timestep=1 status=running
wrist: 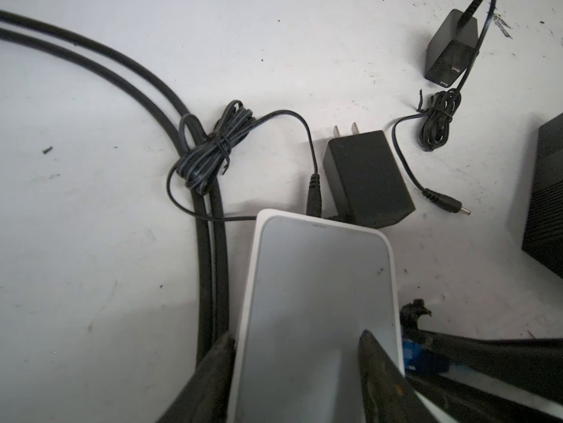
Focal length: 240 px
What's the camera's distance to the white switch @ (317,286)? ~10.2 cm
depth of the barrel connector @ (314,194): ~13.3 cm
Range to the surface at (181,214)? ~13.0 cm
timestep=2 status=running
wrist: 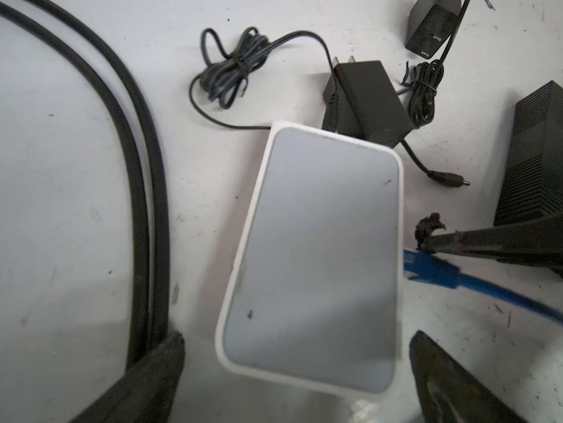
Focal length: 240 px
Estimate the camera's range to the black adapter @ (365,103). ~13.4 cm
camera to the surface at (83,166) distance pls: ~11.6 cm
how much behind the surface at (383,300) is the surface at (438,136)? ~7.3 cm
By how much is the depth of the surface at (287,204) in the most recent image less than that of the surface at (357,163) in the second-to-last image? 2.6 cm
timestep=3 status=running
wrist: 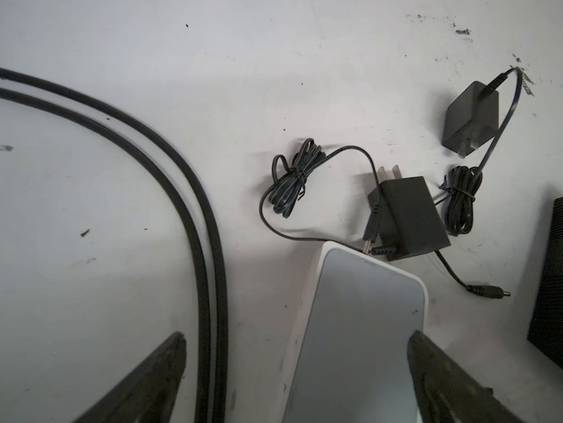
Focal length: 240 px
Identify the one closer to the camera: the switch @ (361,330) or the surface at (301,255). the switch @ (361,330)
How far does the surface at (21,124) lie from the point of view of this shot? ~16.1 cm
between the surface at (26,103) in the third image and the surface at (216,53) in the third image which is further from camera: the surface at (216,53) in the third image
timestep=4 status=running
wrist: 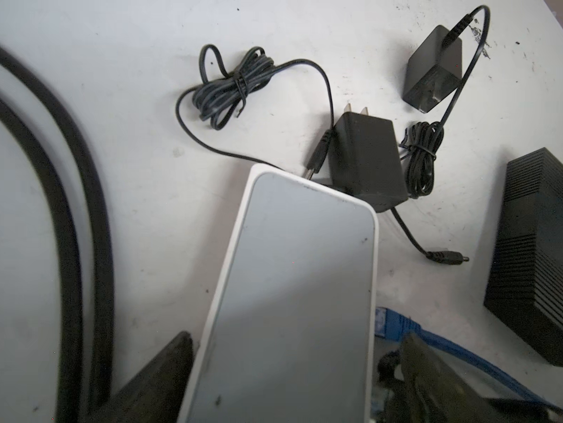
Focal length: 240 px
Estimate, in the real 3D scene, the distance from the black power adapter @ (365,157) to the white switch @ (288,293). ~7.8 cm
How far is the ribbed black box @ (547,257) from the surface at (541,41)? ~38.9 cm
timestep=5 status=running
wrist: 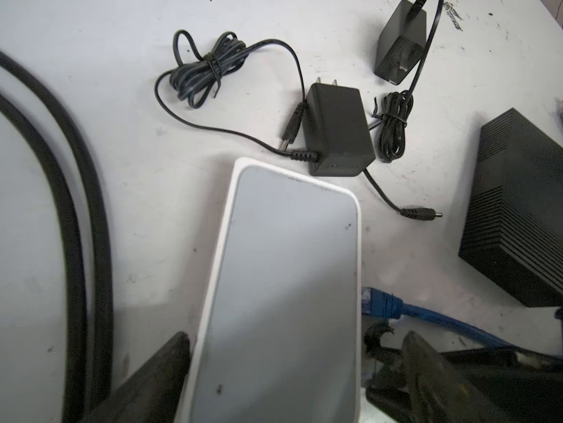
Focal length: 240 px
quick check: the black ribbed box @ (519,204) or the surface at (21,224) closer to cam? the surface at (21,224)
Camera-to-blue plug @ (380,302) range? ~12.0 cm
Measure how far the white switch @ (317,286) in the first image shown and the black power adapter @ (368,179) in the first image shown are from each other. ~6.3 cm
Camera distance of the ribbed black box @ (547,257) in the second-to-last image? ~14.5 cm
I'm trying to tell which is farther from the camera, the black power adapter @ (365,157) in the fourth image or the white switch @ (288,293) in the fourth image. the black power adapter
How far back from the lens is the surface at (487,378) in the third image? ~14.7 cm
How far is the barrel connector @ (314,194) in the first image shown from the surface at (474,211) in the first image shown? ~12.3 cm
